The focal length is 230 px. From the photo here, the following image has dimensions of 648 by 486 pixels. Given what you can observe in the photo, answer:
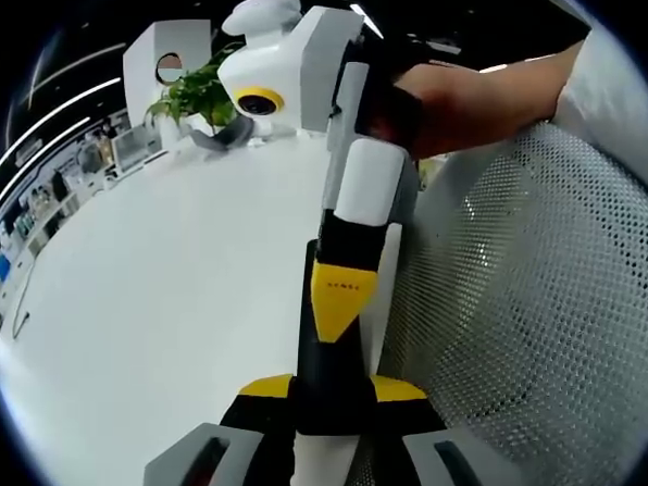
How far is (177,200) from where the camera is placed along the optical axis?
0.33 metres

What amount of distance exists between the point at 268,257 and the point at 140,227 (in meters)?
0.26

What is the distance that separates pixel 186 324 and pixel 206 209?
18.9cm

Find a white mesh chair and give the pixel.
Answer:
[540,308]

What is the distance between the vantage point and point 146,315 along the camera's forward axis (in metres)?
0.16

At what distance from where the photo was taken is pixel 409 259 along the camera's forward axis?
19.7cm

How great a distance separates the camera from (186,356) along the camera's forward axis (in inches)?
5.12

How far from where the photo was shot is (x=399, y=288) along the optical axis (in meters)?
0.18

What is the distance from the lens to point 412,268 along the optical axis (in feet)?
0.61

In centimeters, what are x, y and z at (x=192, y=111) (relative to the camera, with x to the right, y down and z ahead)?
(-36.3, -37.0, 48.4)

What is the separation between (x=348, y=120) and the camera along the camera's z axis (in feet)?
0.25

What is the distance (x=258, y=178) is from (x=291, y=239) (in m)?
0.18

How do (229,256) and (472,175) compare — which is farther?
(229,256)

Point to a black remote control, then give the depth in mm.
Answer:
(332, 378), 92 mm

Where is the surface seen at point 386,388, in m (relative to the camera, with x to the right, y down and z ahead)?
(0.027, 0.062, 0.082)

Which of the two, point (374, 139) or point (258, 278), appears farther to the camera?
point (258, 278)

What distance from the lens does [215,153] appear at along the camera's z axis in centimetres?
54.0

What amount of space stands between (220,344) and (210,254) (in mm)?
105

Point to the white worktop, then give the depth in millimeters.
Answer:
(149,308), 163 millimeters

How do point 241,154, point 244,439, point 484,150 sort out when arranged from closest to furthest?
point 244,439 → point 484,150 → point 241,154
